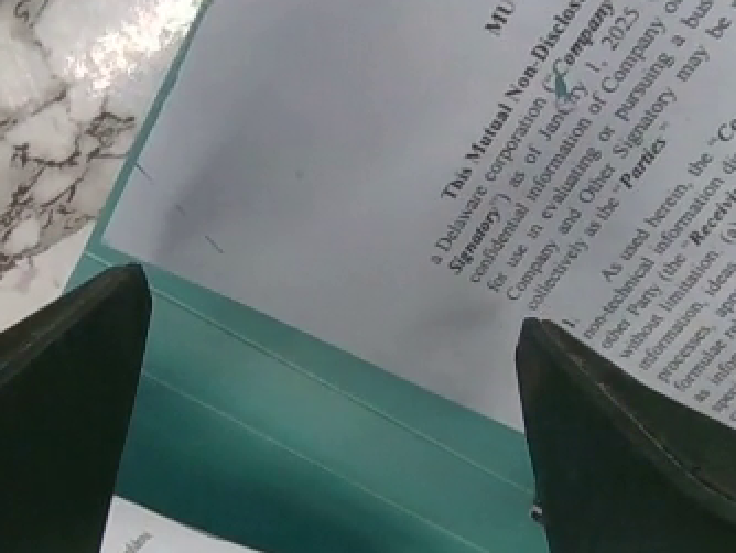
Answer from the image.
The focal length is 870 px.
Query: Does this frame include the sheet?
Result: Yes
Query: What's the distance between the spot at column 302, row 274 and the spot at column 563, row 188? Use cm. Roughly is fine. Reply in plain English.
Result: The spot at column 302, row 274 and the spot at column 563, row 188 are 5 cm apart.
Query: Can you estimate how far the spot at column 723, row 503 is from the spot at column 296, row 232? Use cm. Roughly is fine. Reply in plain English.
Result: The direct distance between the spot at column 296, row 232 and the spot at column 723, row 503 works out to 11 cm.
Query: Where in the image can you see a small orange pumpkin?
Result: I can't tell, because I don't see any small orange pumpkin.
